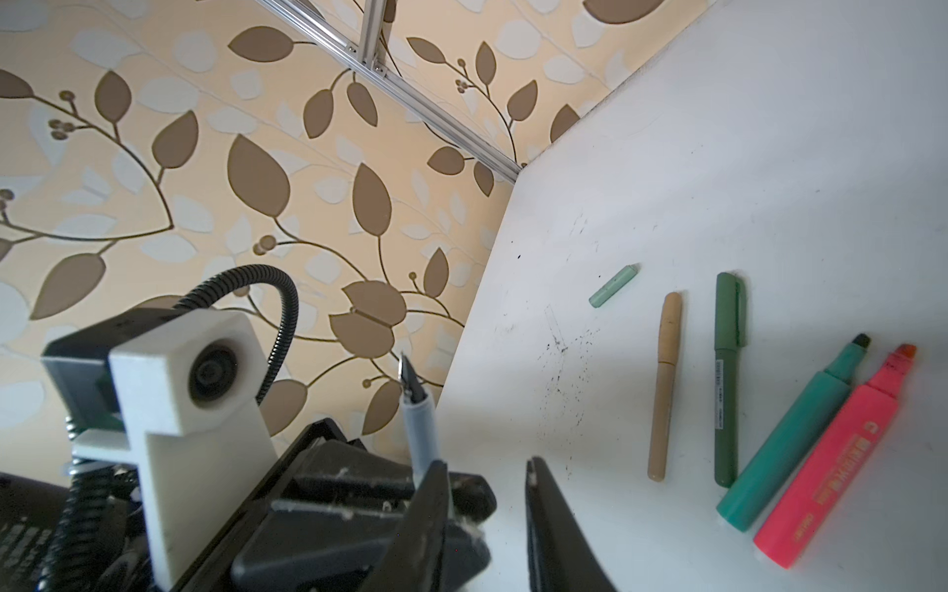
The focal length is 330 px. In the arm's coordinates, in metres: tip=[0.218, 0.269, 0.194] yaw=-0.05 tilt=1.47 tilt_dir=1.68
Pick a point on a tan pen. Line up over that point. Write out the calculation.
Tan pen: pixel (669, 329)
Spot straight below the gripper: (825, 590)
Error right in the image ≈ 0.004 m
Error up in the image ≈ 0.154 m
Image right, in the arm's axes = (cos(yaw), sin(yaw)) = (cos(-0.05), sin(-0.05)) = (0.999, -0.050)
Image up, in the arm's axes = (-sin(yaw), cos(yaw)) = (0.050, 0.999)
Move = error right * image right + error up * image up = 0.004 * (0.999, -0.050) + 0.154 * (0.050, 0.999) = (0.012, 0.154) m
New position = tip + move = (0.218, 0.269) + (0.012, 0.154) = (0.230, 0.423) m
Length of the move = sqrt(0.012^2 + 0.154^2) = 0.154 m
Lined up already (within 0.02 m)? 0.154 >= 0.02, so no
